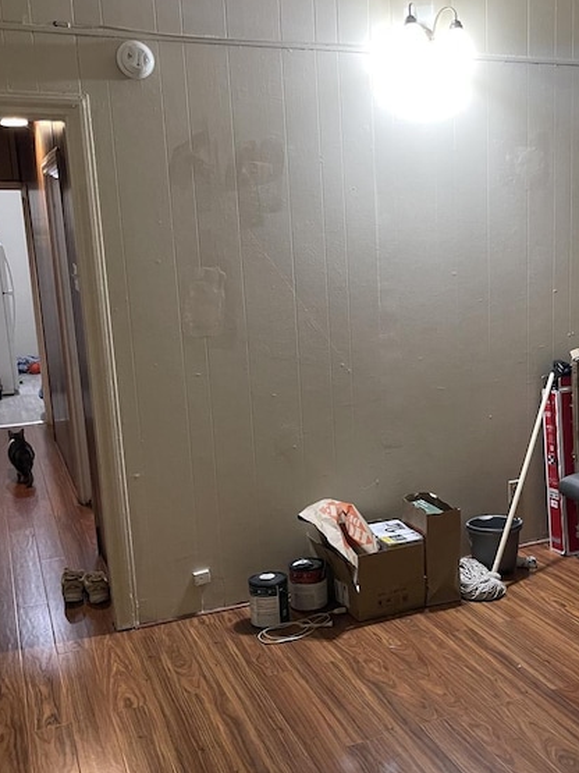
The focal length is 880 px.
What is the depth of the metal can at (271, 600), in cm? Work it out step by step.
Endpoints: (269, 571), (269, 628)
Physical span ≈ 21.5 cm
Span in pixels = 628 − 571 = 57 px
Depth = focal length × physical span ÷ span in pixels = 880 × 21.5 ÷ 57 = 331.9 cm
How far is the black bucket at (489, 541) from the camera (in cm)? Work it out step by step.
Endpoints: (502, 514), (502, 576)
Physical span ≈ 26.9 cm
Span in pixels = 576 − 514 = 62 px
Depth = focal length × physical span ÷ span in pixels = 880 × 26.9 ÷ 62 = 381.8 cm
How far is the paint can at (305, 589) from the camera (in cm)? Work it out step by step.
Endpoints: (308, 557), (308, 614)
Physical span ≈ 22.3 cm
Span in pixels = 614 − 557 = 57 px
Depth = focal length × physical span ÷ span in pixels = 880 × 22.3 ÷ 57 = 344.3 cm
